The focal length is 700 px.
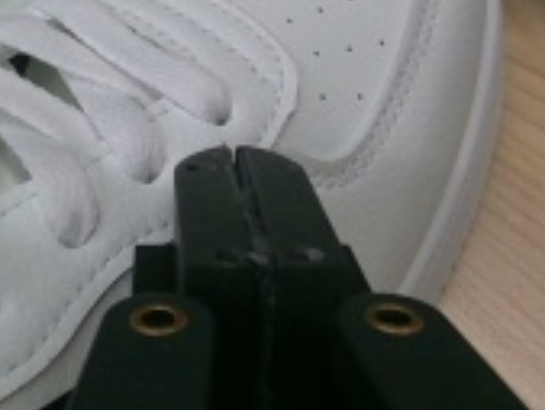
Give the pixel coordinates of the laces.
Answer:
(27, 108)

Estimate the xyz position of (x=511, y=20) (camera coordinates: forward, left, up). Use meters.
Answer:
(0.193, -0.062, 0.049)

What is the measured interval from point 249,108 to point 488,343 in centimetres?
7.9

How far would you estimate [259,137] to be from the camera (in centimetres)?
12.1

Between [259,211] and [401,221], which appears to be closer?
[259,211]

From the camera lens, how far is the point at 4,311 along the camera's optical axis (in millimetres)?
93

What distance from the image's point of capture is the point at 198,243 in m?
0.082

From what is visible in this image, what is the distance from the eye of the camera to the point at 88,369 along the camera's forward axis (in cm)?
6.2

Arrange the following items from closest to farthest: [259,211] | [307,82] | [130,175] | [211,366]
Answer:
[211,366]
[259,211]
[130,175]
[307,82]

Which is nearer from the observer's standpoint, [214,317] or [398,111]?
[214,317]

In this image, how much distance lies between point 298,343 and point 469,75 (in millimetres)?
83

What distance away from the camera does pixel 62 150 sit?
0.108 m

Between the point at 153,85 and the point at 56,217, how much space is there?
0.114 ft

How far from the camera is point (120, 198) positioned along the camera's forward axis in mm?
107

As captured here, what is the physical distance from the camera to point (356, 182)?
4.77 inches

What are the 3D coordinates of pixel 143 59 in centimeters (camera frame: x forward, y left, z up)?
(12.4, 2.3, 2.6)

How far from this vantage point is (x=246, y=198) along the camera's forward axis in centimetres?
9.4

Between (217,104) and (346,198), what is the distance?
2.7 centimetres
